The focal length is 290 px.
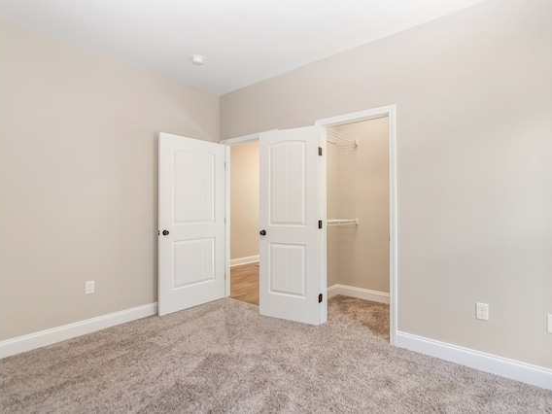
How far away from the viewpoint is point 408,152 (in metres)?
2.46

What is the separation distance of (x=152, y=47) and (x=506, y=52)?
2980 millimetres

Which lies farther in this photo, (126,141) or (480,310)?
(126,141)

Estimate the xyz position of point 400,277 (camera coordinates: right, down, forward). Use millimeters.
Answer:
(1081, 609, 2503)

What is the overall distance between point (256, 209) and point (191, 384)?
15.3 ft

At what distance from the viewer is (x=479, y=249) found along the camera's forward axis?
2.13 m

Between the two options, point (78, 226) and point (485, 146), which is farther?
point (78, 226)

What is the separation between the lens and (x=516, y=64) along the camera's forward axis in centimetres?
199

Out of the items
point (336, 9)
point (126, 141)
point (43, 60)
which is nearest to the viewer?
point (336, 9)

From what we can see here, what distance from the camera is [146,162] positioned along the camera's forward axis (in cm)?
338

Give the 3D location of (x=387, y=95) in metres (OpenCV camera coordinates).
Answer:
(1.00, -1.00, 2.60)

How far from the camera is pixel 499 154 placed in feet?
6.72

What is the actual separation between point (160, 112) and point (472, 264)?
3494 millimetres

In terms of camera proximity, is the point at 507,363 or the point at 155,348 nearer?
the point at 507,363

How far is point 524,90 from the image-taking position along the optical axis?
1.96 meters

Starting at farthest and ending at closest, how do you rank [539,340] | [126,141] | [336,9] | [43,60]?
[126,141]
[43,60]
[336,9]
[539,340]

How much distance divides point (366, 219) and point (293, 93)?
1.85m

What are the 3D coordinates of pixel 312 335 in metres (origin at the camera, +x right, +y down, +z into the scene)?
(0.34, 1.20, 2.73)

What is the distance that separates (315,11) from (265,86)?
132 centimetres

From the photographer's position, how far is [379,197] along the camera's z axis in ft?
12.4

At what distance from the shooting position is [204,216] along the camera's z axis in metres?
3.72

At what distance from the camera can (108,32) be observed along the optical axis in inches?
104

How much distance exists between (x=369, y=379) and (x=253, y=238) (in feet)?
15.3
